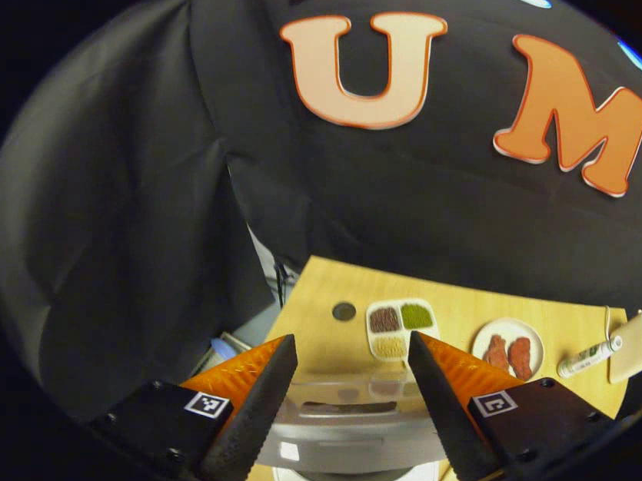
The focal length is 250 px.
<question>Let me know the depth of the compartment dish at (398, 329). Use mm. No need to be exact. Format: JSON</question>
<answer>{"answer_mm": 494}</answer>
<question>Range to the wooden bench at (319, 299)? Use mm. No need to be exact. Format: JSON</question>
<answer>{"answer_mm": 595}</answer>
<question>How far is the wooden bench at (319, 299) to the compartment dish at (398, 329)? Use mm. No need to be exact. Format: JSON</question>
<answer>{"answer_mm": 210}</answer>
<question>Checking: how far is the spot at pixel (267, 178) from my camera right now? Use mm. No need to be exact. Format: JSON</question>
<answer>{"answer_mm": 784}</answer>
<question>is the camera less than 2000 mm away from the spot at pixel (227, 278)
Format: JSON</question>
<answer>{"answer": true}</answer>
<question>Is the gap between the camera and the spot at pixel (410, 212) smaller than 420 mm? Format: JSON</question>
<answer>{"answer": false}</answer>
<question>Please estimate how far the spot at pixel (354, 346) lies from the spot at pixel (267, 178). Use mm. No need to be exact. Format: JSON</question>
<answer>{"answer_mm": 631}</answer>
